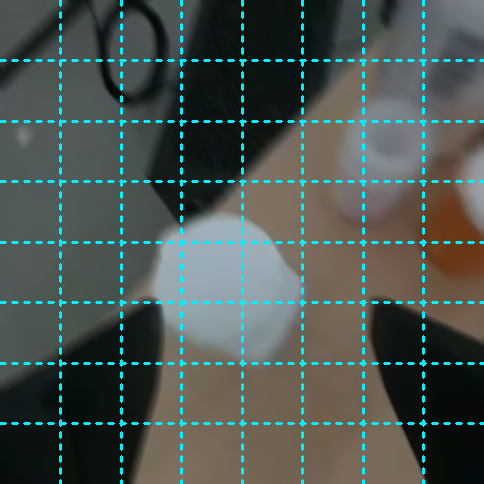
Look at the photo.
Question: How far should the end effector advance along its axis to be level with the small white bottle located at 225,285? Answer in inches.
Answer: Approximately 0.7 in.

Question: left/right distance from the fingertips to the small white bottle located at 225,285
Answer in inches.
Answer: Left 0.4 in.

